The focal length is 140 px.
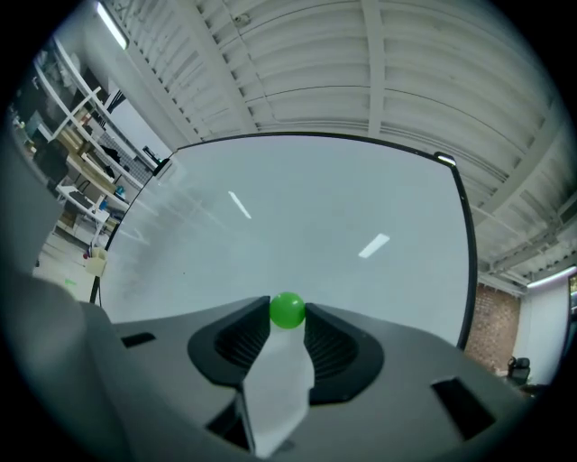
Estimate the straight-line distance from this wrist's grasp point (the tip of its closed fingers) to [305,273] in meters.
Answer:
0.06

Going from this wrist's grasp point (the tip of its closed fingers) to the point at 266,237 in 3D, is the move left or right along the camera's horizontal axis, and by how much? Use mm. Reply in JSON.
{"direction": "left", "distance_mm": 25}

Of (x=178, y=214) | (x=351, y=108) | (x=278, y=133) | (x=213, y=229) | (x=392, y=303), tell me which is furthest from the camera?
(x=351, y=108)

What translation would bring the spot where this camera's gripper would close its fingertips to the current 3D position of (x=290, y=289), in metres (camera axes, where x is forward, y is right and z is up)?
(0.050, 0.010, -0.020)

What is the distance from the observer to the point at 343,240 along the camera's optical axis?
0.554ft

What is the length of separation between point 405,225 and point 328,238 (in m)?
0.11

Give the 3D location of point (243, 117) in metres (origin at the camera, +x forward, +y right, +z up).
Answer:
(1.478, -0.589, 1.486)

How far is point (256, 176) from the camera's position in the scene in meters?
0.27

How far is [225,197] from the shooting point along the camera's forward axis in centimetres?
26.3

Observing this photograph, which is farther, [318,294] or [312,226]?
[312,226]

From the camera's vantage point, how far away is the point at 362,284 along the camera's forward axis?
0.14 meters

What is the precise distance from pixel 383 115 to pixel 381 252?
154.5 cm

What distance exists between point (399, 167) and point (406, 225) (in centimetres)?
12.6

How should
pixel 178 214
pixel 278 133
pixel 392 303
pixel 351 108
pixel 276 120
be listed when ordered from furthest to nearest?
pixel 276 120
pixel 351 108
pixel 278 133
pixel 178 214
pixel 392 303

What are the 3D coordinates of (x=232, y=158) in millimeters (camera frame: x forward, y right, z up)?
(334, -153, 194)

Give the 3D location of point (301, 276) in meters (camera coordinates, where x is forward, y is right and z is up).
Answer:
(0.161, 0.017, -0.058)

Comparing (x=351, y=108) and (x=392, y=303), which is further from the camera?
(x=351, y=108)

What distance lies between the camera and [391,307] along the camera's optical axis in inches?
4.67

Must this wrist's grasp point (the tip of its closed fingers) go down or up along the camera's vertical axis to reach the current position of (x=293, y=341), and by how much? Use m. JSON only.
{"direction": "down", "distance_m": 0.074}

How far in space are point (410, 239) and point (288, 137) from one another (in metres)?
0.34

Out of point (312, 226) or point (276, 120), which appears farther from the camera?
point (276, 120)

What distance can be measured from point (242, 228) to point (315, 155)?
8.03 inches

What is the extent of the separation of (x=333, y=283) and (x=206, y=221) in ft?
0.81

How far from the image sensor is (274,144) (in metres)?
0.31

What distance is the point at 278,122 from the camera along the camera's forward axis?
1.50m

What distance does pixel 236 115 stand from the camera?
4.694 ft

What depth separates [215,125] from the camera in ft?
6.02
